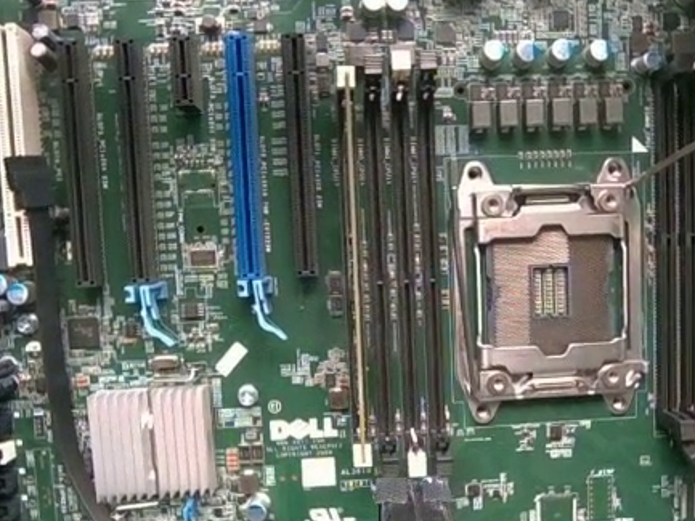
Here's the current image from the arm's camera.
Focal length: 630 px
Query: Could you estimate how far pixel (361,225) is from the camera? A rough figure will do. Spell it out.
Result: twenty-five centimetres
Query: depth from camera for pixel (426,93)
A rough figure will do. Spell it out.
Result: twenty-four centimetres
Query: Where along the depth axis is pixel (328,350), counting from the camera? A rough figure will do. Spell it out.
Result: twenty-five centimetres
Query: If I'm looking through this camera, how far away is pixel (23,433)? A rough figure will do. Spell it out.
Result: twenty-five centimetres
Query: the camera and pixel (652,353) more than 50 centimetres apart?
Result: nope
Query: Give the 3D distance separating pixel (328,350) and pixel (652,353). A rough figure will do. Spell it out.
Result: thirteen centimetres
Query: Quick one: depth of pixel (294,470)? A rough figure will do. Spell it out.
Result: twenty-five centimetres
